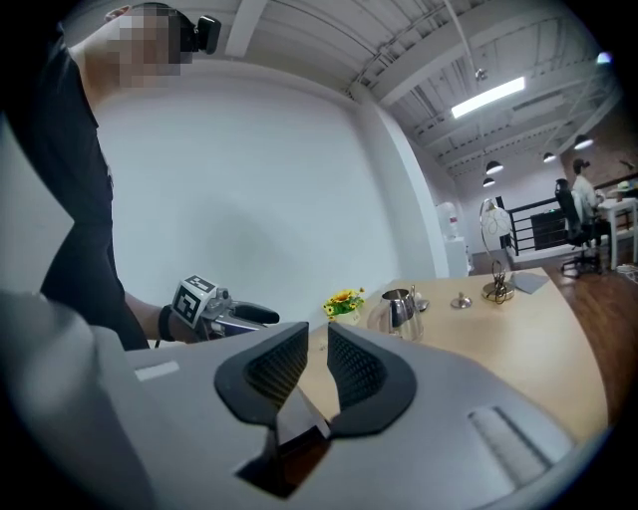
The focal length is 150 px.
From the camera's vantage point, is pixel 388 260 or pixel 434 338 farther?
pixel 388 260

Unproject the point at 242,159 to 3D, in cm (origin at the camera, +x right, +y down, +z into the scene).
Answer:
(-40.6, -48.1, 66.4)

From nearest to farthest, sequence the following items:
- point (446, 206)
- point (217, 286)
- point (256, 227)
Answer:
point (217, 286) → point (256, 227) → point (446, 206)

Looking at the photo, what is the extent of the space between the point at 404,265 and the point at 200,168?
1.594 metres

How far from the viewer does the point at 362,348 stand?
2.78 inches

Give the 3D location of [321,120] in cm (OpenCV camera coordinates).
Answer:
(0.7, -110.5, 102.2)

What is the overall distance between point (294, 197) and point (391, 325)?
2.435 feet

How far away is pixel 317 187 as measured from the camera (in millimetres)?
882

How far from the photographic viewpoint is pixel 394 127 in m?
1.270

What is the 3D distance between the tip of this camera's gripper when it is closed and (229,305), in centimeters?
25.4

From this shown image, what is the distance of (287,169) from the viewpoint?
2.600 feet

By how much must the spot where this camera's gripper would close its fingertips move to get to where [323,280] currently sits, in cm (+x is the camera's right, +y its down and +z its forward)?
(2.3, 10.2, 70.0)

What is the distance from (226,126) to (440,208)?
214.9 centimetres

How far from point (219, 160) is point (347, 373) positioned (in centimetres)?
90.7

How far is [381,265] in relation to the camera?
1.084 metres

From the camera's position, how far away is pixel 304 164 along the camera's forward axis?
0.859 metres

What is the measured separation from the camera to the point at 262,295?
634mm

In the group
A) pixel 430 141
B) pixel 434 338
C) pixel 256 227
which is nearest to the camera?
pixel 434 338

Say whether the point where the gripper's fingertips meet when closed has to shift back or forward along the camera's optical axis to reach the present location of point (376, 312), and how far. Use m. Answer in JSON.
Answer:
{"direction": "forward", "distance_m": 0.322}

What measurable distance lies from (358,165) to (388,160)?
0.333m

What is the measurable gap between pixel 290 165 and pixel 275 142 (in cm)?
18.4

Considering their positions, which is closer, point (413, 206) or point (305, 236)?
point (305, 236)

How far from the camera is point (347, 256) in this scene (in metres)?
0.921

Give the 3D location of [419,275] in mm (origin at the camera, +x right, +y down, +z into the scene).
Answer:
(874, 209, 1190)

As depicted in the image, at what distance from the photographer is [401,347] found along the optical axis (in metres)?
0.069

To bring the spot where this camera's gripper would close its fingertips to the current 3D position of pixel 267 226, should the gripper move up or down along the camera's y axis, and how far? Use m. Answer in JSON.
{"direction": "up", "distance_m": 0.175}
